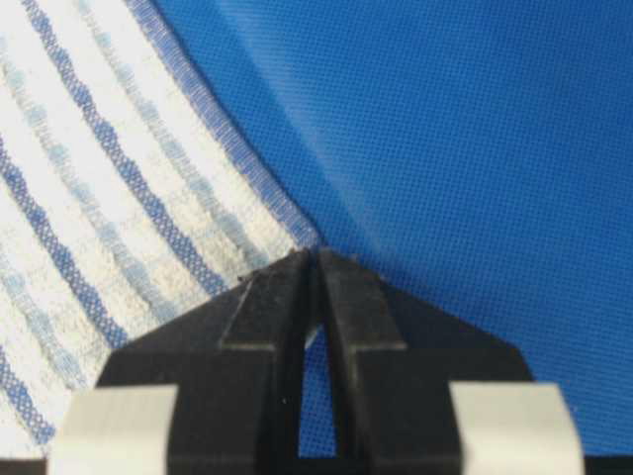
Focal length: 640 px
Please compute the straight-line distance between the spot at (x=550, y=274) and the spot at (x=628, y=237). Give it in mm. Number only.
=> 21
Distance from camera to the spot at (x=628, y=237): does it exceed 300mm? Reply YES or NO.
=> NO
So how far away from us is the spot at (x=518, y=327) in this picture, in mm? Number only.
=> 158
Depth estimate for the spot at (x=498, y=316), please. Give it in mm. Number only.
=> 162
Find the distance between the spot at (x=550, y=274) and the camera. Give it in mm. Number only.
=> 146
Distance of the spot at (x=497, y=255) from the lens, in mm? Number only.
=> 147
